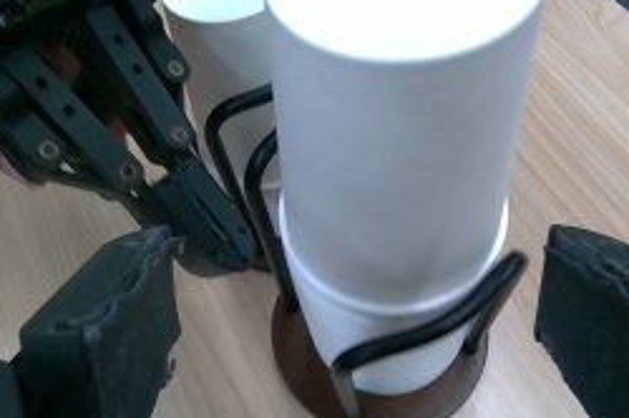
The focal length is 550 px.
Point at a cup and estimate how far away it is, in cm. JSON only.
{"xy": [406, 8], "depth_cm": 11.1}
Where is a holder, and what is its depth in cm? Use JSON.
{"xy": [383, 416], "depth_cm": 25.2}
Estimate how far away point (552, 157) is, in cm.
32.3
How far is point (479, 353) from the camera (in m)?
0.26
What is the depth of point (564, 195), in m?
0.31
